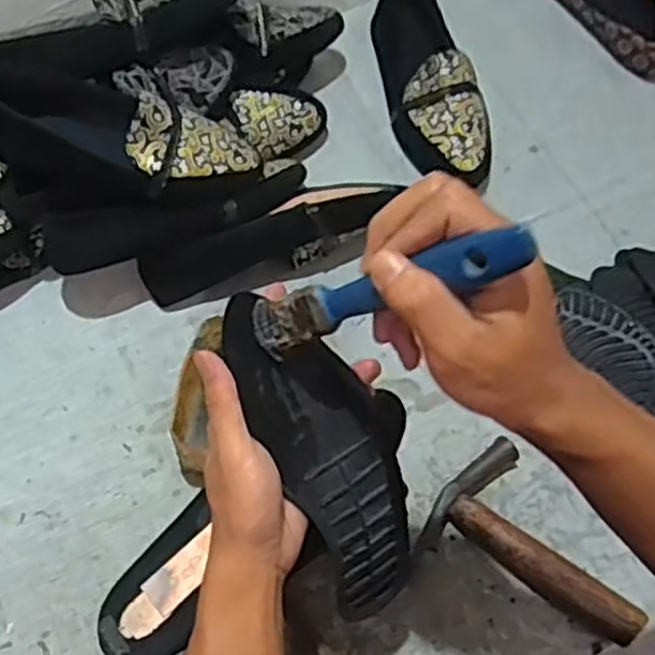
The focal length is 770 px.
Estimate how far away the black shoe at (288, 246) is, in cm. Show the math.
Edges: (139, 275), (405, 188)
Actual size across the view ≈ 26.2 cm
Size in pixels = √((405 - 139)² + (275 - 188)²) = 280 px
Depth = focal length × actual size / size in pixels = 770 × 26.2 / 280 = 72.0 cm
